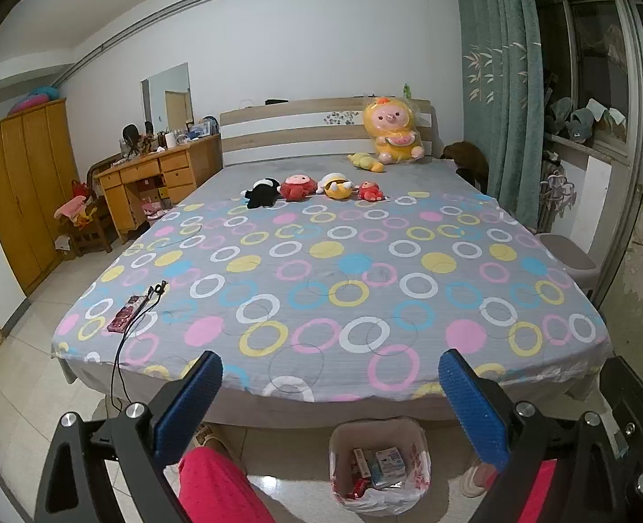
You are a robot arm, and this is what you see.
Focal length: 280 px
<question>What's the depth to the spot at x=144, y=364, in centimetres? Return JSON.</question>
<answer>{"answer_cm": 50.9}</answer>
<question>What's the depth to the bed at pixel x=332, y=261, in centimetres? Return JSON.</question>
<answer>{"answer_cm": 82.1}</answer>
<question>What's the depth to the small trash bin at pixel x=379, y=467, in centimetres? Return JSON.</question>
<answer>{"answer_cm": 59.4}</answer>
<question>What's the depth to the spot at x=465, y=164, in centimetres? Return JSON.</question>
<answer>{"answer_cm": 169.7}</answer>
